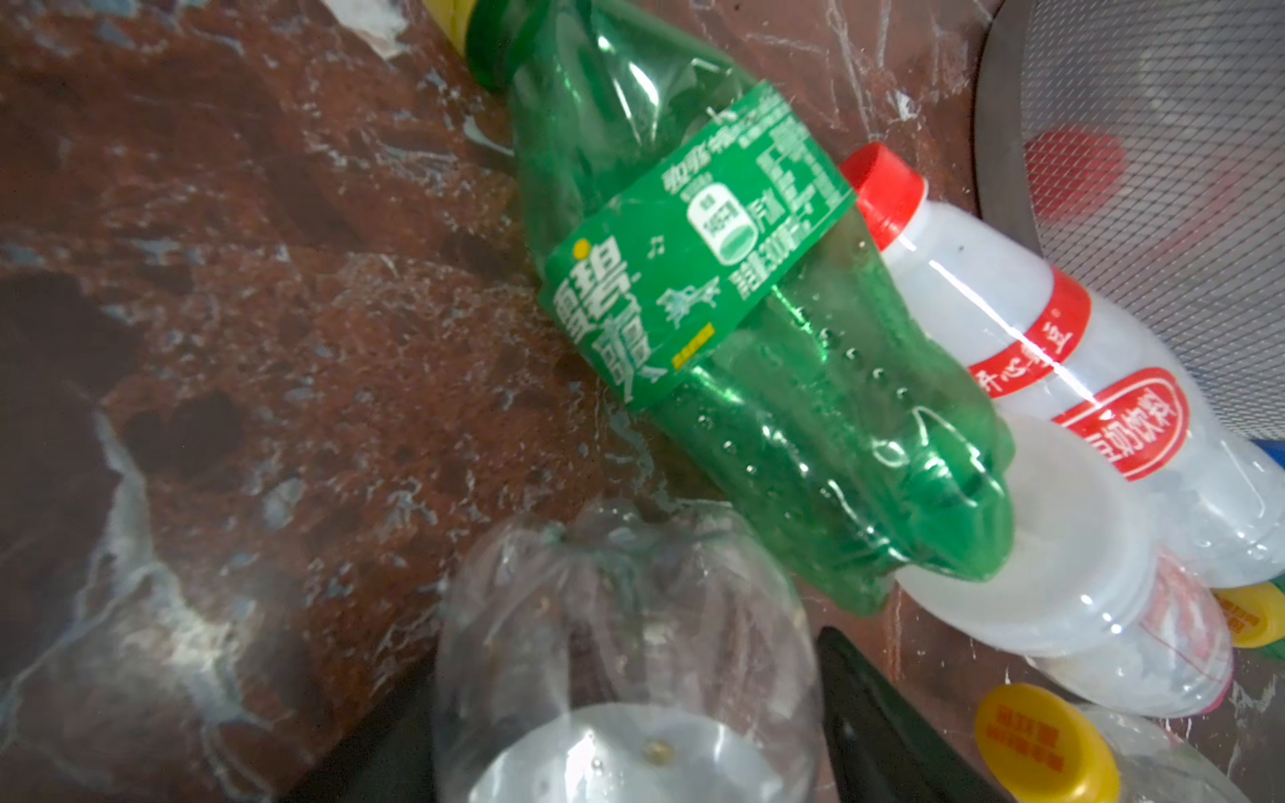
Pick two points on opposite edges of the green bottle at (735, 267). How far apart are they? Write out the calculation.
Physical size ≈ 6.6 cm
Opposite edges: (598, 372), (845, 183)
Size in pixels = sqrt((845 - 598)^2 + (372 - 183)^2) = 311 px
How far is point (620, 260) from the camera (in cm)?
7.9
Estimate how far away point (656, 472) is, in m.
0.119
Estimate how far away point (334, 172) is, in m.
0.092
